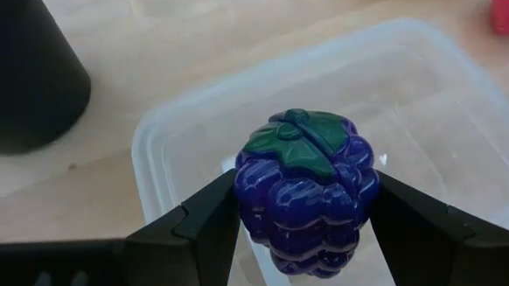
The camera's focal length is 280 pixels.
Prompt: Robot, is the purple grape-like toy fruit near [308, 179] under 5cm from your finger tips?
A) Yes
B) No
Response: A)

